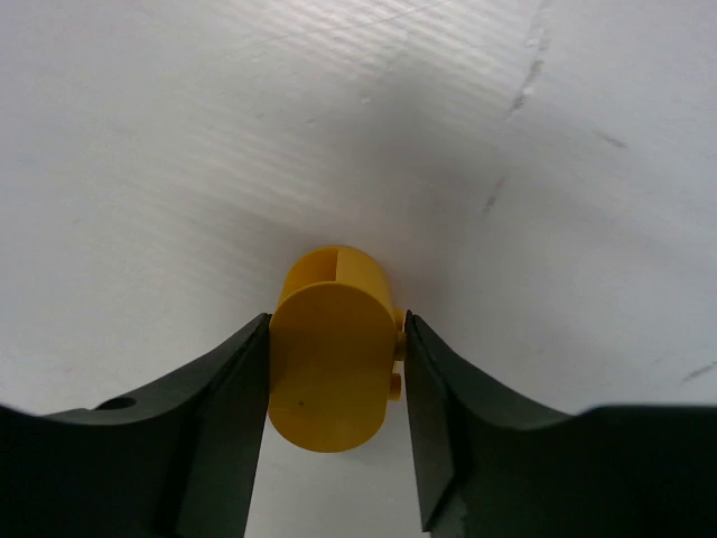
### Can you measure the surface at (222, 491) to the surface at (658, 372) (millimetres)?
Roughly 163 millimetres.

### How far off is the surface at (598, 342) from whoever took this picture (millimetres)?
Roughly 163 millimetres.

### Report the depth value at the surface at (555, 279). Report lengths in millimetres.
Roughly 154 millimetres.

### dist the surface at (555, 279) to the surface at (598, 342) (millimetres)?
Roughly 32 millimetres.

### Which is farther away in this picture, the surface at (286, 445) or the surface at (658, 372)?
The surface at (286, 445).

### What's the depth to the surface at (222, 491) (millimetres)?
Roughly 89 millimetres.

